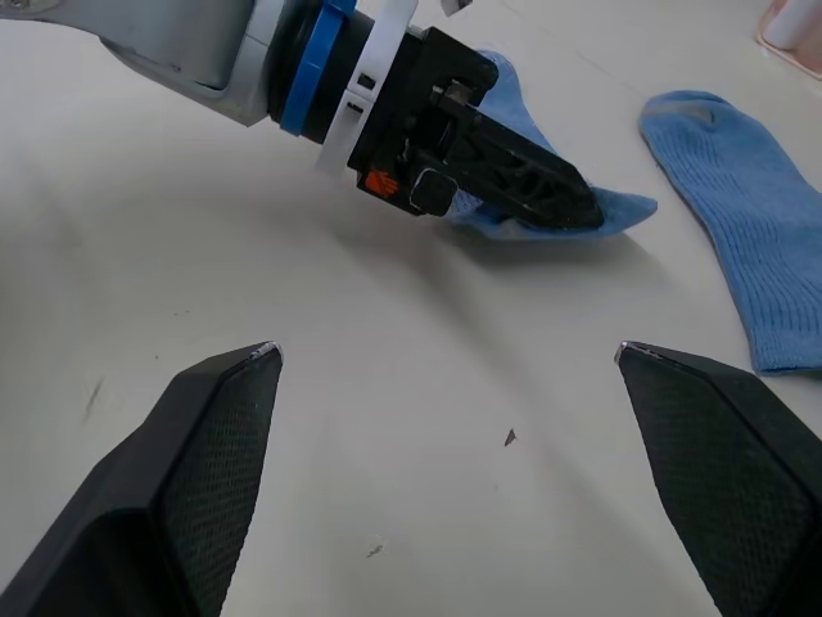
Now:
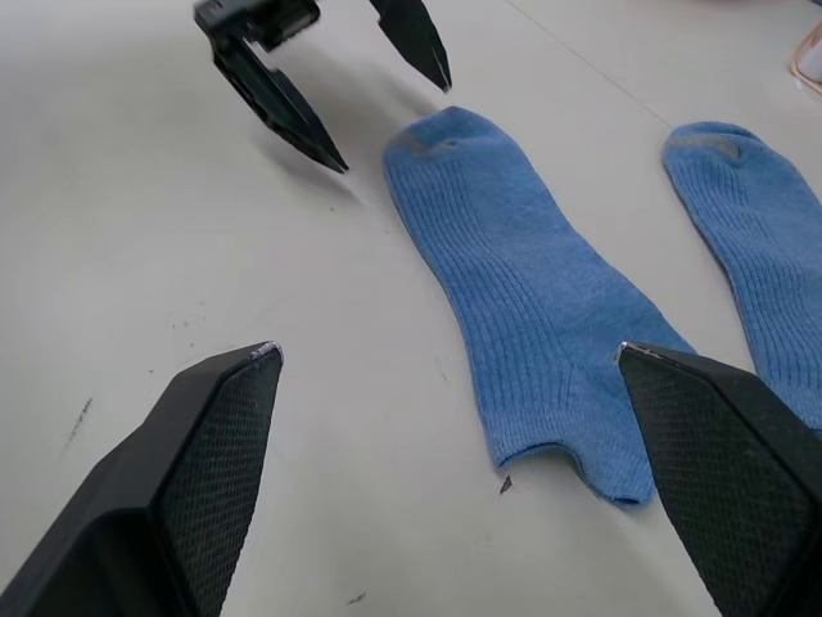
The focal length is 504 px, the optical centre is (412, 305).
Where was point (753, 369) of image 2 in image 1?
[738, 319]
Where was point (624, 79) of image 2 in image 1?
[598, 55]
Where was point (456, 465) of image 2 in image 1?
[461, 422]
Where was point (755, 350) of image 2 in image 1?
[738, 298]
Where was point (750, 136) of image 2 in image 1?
[722, 102]
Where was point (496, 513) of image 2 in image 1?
[502, 464]
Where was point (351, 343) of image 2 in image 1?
[351, 315]
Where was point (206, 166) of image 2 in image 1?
[196, 157]
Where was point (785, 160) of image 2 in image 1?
[756, 122]
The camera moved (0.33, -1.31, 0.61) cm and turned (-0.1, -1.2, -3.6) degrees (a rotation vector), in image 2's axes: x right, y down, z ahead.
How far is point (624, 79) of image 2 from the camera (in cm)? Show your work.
Same point in image 1: (598, 55)
Lens distortion: small
Without the rotation = (598, 55) rotated by (0.1, 1.2, 3.6) degrees = (626, 64)
Parallax in y = 64 - 79 = -15 px
Pixels from centre = 64 - 305 = -241 px
Depth = (focal length * move down - pixels from centre * move ahead) / parallax = (504 * (-1.31) - (-241) * 0.61) / (-15) = (-660.24 - (-147.01)) / (-15) = -513.23 / (-15) = 34.2 cm
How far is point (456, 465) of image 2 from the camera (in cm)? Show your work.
Same point in image 1: (461, 422)
Lens distortion: small
Without the rotation = (461, 422) rotated by (0.1, 1.2, 3.6) degrees = (464, 425)
Parallax in y = 425 - 465 = -40 px
Pixels from centre = 425 - 305 = 120 px
Depth = (focal length * move down - pixels from centre * move ahead) / parallax = (504 * (-1.31) - 120 * 0.61) / (-40) = (-660.24 - 73.2) / (-40) = -733.44 / (-40) = 18.3 cm
